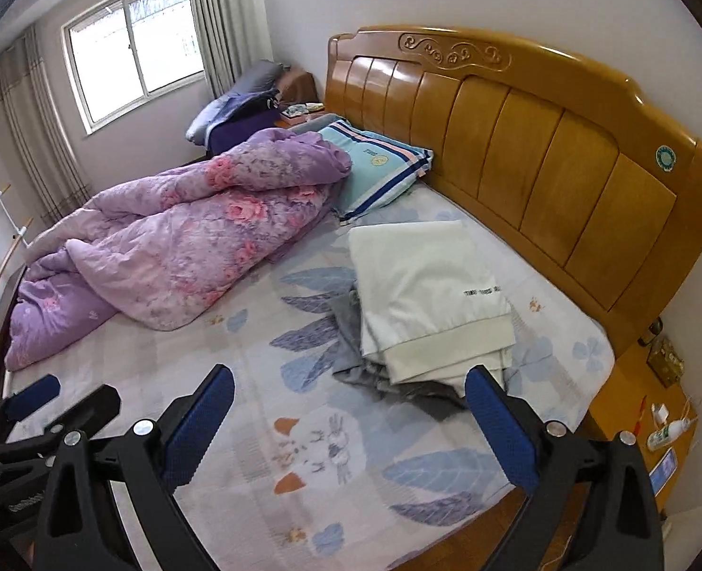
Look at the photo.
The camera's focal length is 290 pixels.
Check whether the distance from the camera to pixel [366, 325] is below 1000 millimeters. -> Yes.
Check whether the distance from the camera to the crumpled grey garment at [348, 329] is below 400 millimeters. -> No.
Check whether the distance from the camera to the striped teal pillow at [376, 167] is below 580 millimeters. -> No.
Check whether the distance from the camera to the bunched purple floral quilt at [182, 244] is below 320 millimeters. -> No.
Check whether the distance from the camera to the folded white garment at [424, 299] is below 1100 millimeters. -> Yes.
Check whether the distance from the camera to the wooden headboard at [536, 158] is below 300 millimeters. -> No.
